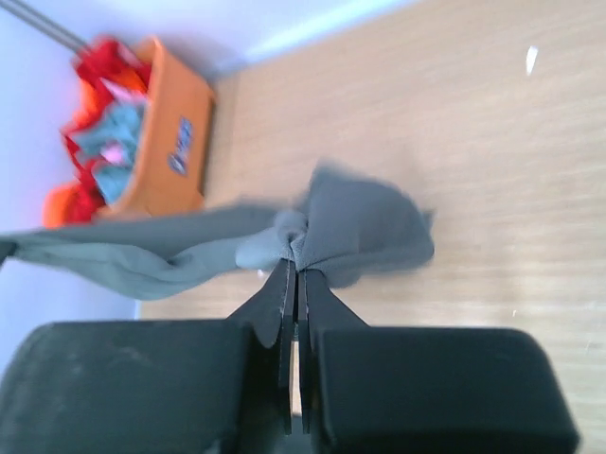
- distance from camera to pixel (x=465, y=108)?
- Approximately 54 centimetres
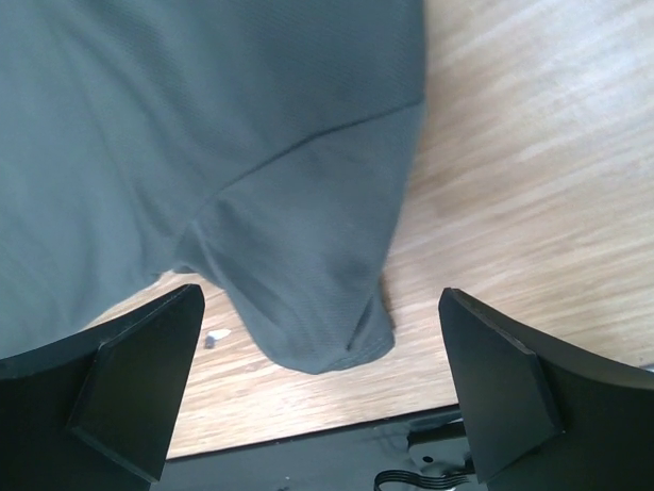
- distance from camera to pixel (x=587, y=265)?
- Approximately 18 centimetres
